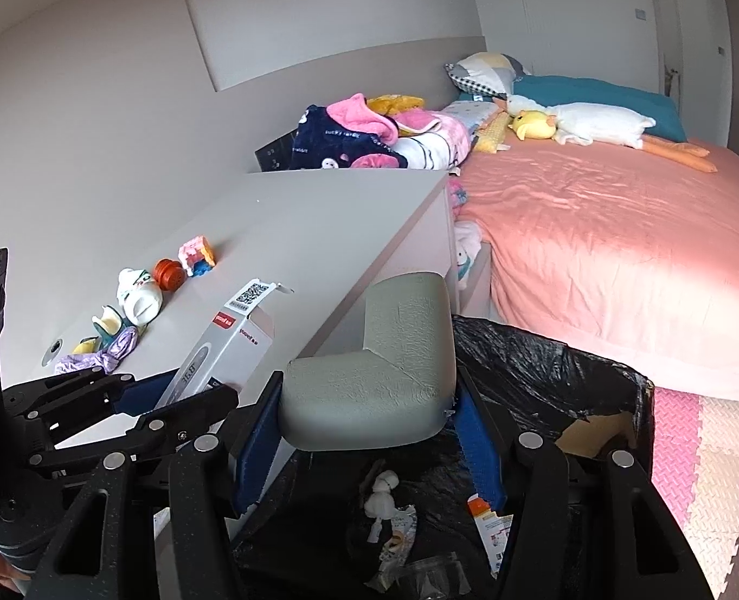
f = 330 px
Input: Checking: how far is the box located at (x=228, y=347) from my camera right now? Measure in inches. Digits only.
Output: 6.0
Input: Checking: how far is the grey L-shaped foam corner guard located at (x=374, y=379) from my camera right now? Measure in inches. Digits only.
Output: 4.0
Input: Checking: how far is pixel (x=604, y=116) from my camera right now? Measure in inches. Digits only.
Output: 40.9
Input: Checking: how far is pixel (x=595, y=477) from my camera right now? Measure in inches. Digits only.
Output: 2.4
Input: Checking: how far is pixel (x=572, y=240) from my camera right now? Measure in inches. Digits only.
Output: 28.6
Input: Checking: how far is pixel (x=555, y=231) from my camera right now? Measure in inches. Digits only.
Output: 29.7
